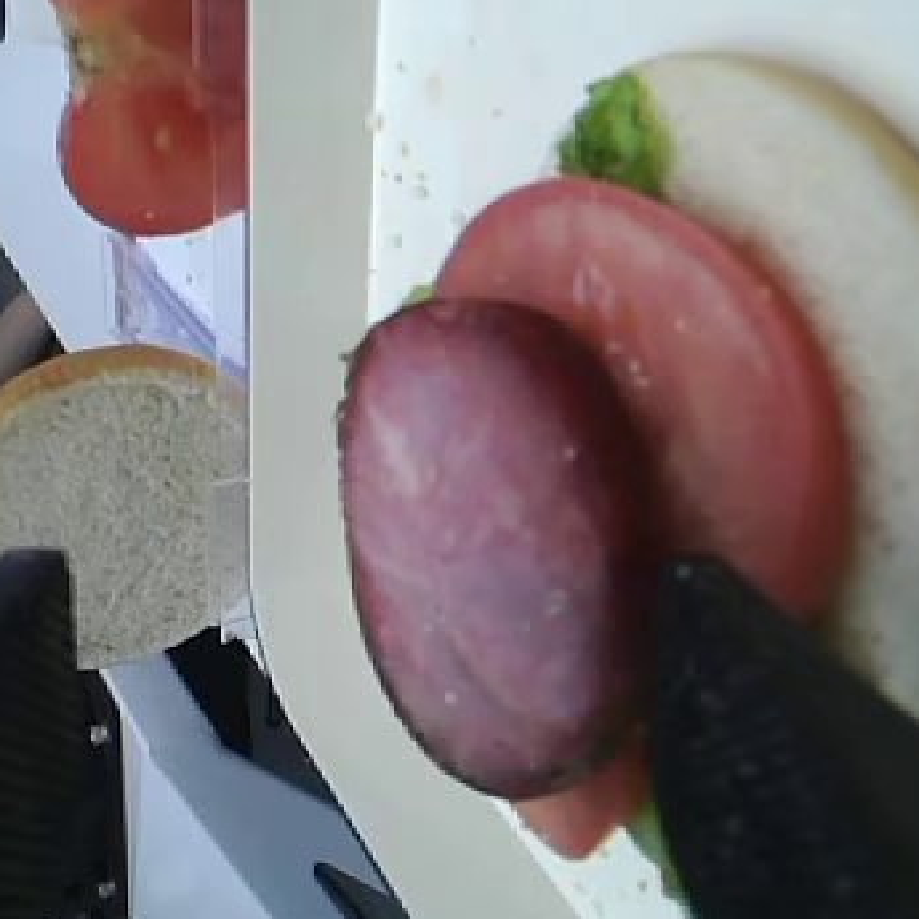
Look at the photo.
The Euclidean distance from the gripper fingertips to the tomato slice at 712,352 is 2.0 in.
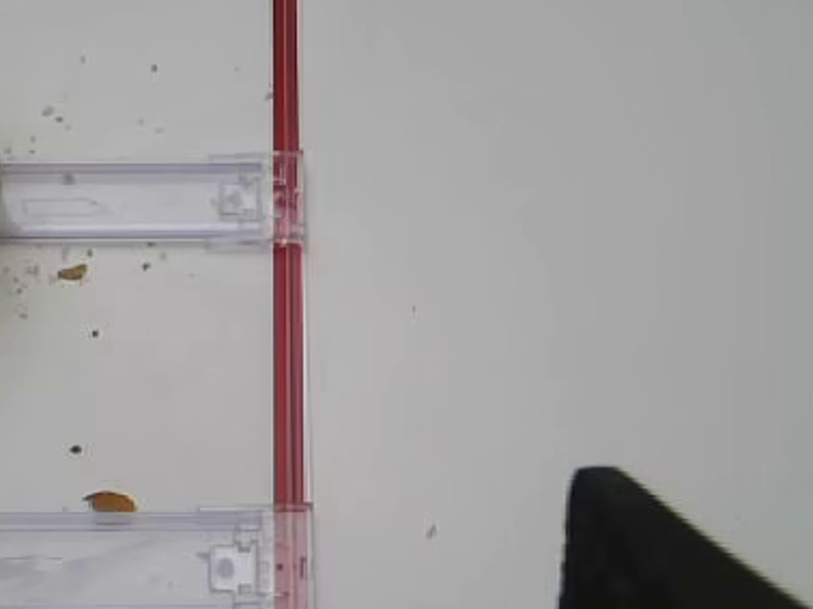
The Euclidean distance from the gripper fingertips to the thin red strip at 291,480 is 8.8 in.
